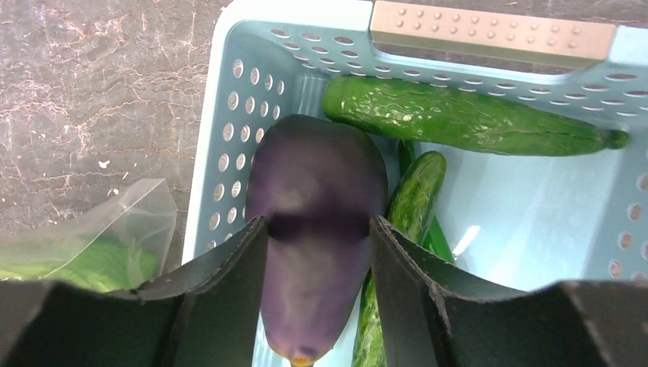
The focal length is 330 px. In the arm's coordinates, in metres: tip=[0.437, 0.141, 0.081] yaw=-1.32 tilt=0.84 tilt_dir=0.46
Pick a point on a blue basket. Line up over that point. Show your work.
Blue basket: pixel (543, 221)
Going straight down, the gripper lands at: (318, 221)
Offset right in the image ~ 0.118 m
Offset up in the image ~ -0.007 m
Image right, in the arm's axes = (cos(yaw), sin(yaw)) = (cos(-1.32), sin(-1.32)) = (0.248, -0.969)
Image up, in the arm's axes = (-sin(yaw), cos(yaw)) = (0.969, 0.248)
Move = offset right * image right + offset up * image up = 0.118 * (0.248, -0.969) + (-0.007) * (0.969, 0.248) = (0.022, -0.116) m
New position = tip + move = (0.437, 0.141) + (0.022, -0.116) = (0.459, 0.025) m
Length of the move = sqrt(0.022**2 + (-0.116)**2) = 0.118 m
Lined up before the move (within 0.02 m)? 0.118 >= 0.02, so no
